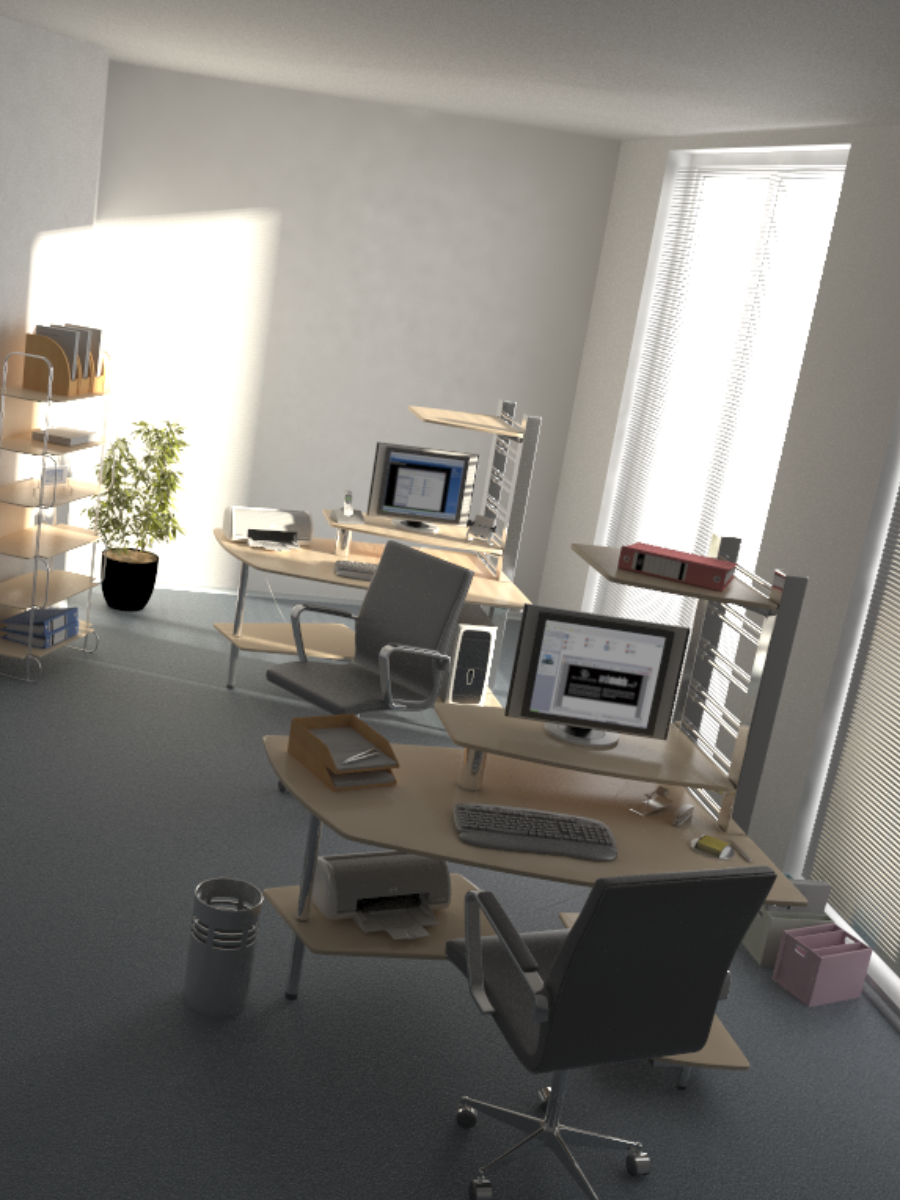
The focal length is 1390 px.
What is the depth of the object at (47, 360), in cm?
660.1
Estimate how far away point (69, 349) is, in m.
6.593
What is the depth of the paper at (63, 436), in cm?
684.5
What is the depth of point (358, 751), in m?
4.359
